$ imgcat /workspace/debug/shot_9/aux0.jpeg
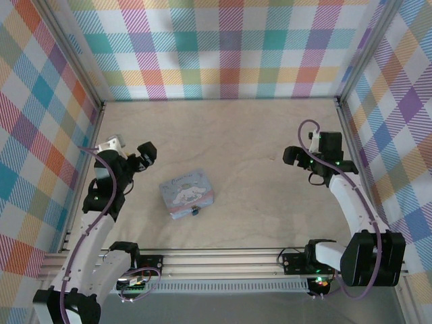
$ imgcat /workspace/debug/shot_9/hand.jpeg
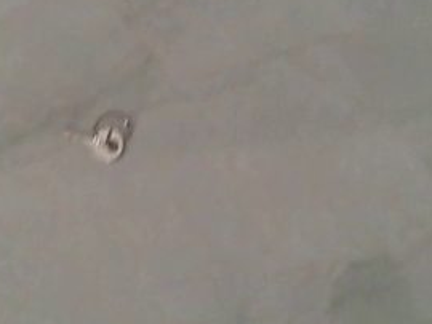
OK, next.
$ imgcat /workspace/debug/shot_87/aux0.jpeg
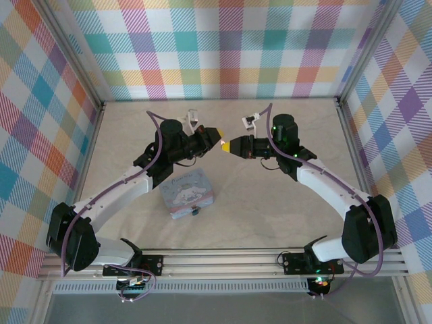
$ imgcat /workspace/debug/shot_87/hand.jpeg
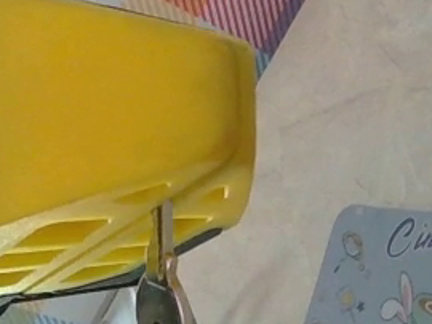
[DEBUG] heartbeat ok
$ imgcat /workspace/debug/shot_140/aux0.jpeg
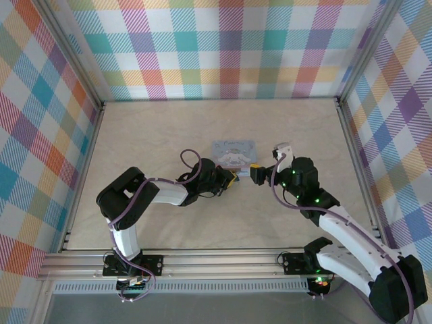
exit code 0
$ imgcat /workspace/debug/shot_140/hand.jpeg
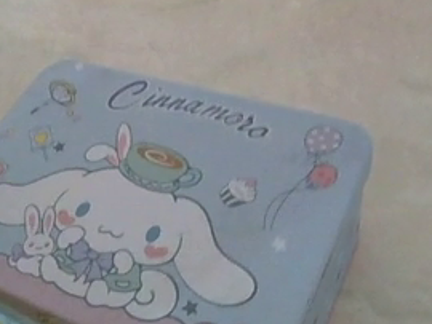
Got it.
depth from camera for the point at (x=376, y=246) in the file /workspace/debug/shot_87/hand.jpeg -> 353 mm
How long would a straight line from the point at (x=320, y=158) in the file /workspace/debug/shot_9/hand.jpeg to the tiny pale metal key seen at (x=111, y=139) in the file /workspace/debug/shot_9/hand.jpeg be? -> 87 mm
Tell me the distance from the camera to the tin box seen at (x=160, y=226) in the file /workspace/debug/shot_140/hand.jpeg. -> 254 mm
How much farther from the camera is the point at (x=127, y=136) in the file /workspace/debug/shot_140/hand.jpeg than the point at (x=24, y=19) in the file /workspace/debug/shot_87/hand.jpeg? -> 216 mm
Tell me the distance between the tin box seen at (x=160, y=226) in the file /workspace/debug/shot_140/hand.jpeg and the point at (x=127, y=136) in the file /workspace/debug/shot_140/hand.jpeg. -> 54 mm
